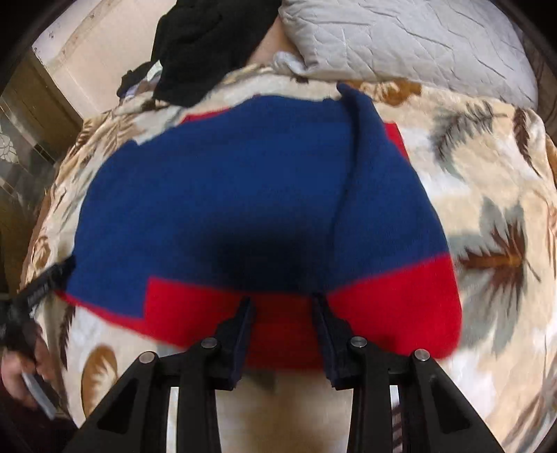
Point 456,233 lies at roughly 13.2 cm from the camera.
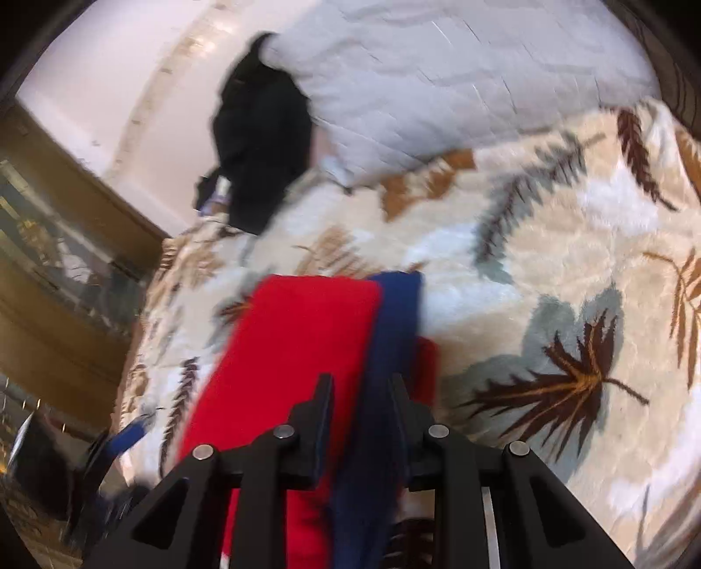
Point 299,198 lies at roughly 44.0 cm from the camera.
